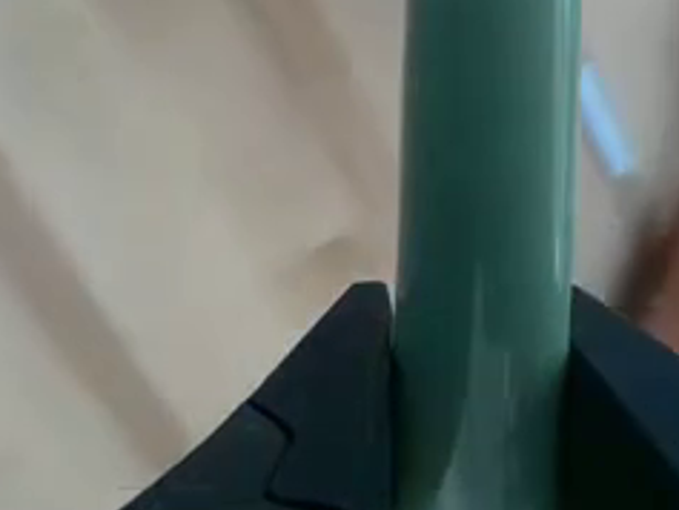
the point at 230,21 camera distance (m): 0.268
the point at 161,350 depth estimate (m): 0.297
range to the green-handled metal utensil at 482,210 (m): 0.083
viewer distance to the point at 353,385 (m): 0.080
depth gap the point at 35,267 vs the point at 442,422 (m): 0.192
the point at 365,64 range from camera (m): 0.282
true distance the green-handled metal utensil at 482,210 to the point at 230,21 (m): 0.200
